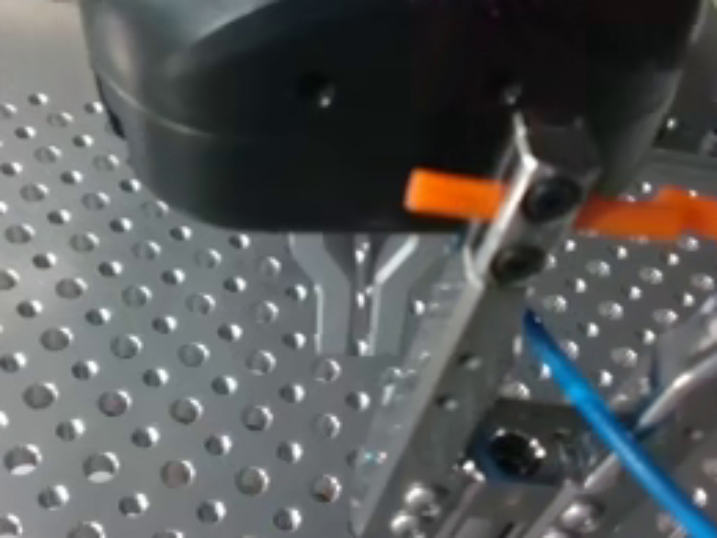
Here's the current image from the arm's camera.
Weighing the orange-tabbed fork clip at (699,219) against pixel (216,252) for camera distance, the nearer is the orange-tabbed fork clip at (699,219).
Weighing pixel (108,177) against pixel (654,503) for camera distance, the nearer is pixel (654,503).
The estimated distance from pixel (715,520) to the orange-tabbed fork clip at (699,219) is 20.3 cm.
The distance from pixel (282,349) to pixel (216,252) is 4.4 cm.
